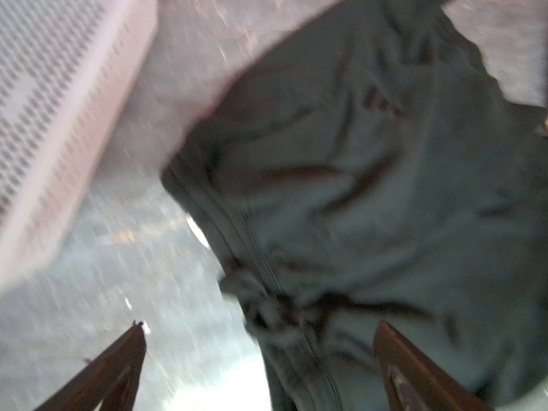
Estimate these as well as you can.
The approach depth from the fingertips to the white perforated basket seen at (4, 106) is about 7.9 inches.
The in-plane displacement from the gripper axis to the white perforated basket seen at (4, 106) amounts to 10.4 inches left and 2.5 inches up.
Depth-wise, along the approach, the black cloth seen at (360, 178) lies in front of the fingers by 7.3 inches.
